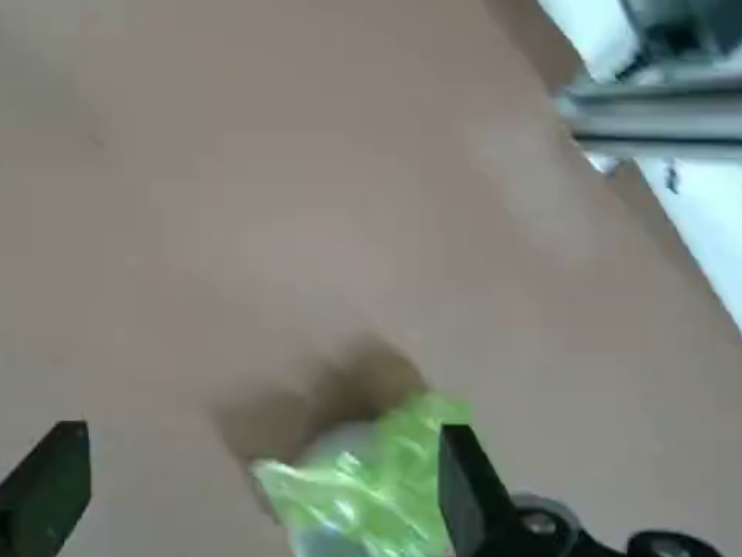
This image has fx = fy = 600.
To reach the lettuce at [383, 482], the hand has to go right.
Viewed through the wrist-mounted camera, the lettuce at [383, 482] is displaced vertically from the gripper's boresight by fourteen centimetres down.
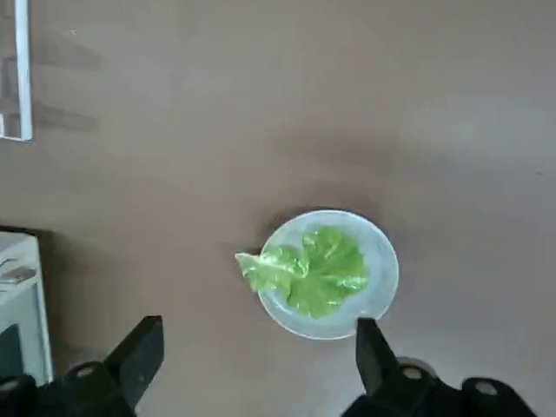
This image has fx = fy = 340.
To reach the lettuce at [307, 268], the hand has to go right.
